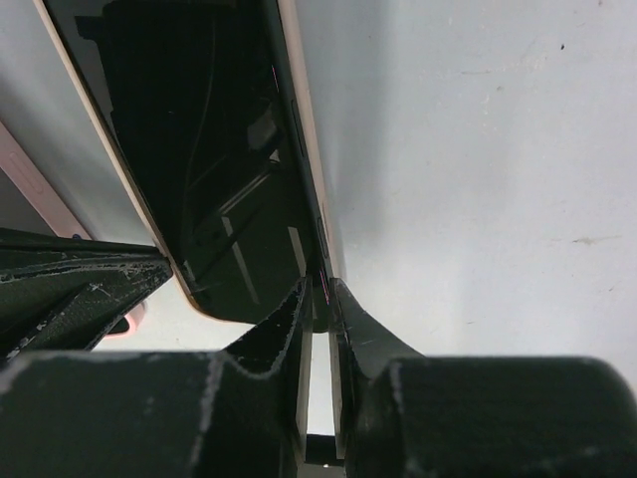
To line up with the pink case seen at 16,164, the gripper should sidestep left.
The correct sideways move for the gripper to line up with the phone seen at 32,208 is to the left.
